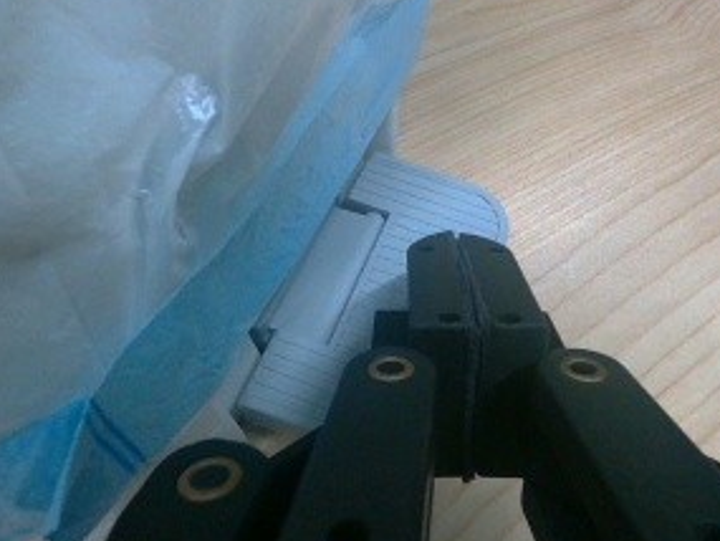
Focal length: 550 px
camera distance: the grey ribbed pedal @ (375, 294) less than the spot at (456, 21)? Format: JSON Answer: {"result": true}
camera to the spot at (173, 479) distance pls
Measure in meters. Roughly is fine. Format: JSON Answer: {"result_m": 0.06}
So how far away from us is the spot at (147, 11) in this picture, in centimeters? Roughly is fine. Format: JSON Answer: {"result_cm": 5}
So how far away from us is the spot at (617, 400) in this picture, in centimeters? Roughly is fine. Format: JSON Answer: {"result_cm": 6}
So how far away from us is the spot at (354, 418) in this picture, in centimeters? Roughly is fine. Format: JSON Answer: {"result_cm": 6}
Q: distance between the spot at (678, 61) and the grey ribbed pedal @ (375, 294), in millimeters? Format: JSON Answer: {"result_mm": 138}
